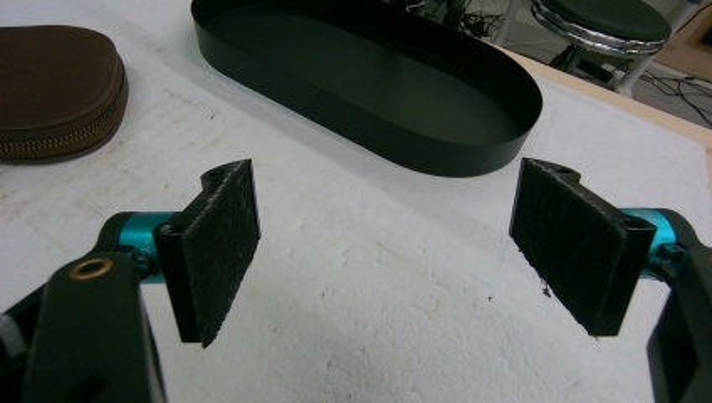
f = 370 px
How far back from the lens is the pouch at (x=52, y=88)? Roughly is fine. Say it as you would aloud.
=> Two hundred ten millimetres.
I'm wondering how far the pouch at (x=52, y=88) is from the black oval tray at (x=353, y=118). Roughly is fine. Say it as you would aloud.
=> One hundred seventy-seven millimetres.
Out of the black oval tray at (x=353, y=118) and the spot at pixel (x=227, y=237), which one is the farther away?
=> The black oval tray at (x=353, y=118).
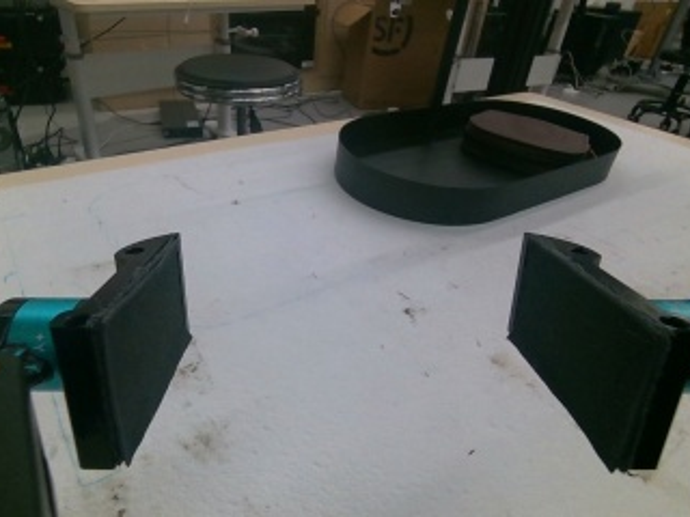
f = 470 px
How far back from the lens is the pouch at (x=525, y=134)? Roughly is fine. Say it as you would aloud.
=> Four hundred forty-three millimetres.
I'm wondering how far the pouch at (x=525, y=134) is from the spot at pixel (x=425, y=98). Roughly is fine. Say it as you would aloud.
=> Two thousand five hundred eleven millimetres.
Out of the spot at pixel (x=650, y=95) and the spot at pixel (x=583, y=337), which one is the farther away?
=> The spot at pixel (x=650, y=95).
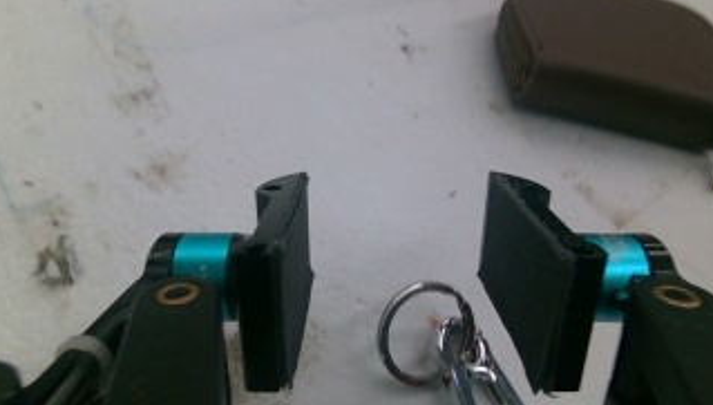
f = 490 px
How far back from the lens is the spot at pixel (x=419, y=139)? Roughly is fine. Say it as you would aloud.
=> One hundred ninety-eight millimetres.
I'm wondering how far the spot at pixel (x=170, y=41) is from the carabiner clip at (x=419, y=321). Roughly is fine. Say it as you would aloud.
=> One hundred fifty-six millimetres.
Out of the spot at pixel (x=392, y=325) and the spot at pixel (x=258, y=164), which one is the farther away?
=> The spot at pixel (x=258, y=164).
